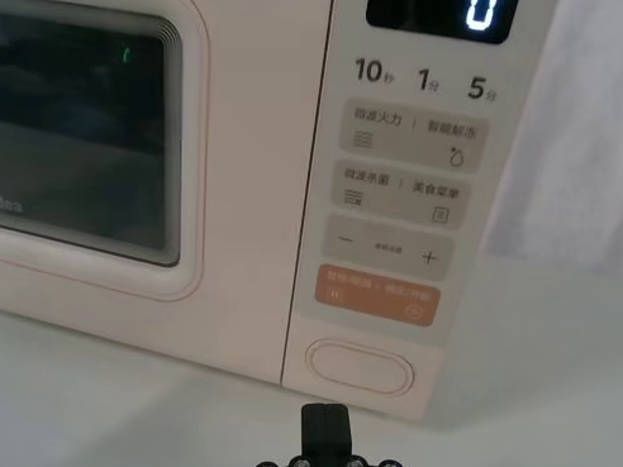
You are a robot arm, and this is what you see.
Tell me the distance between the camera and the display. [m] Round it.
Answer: roughly 0.18 m
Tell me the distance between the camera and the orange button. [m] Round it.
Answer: roughly 0.24 m
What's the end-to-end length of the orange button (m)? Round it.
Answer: roughly 0.06 m
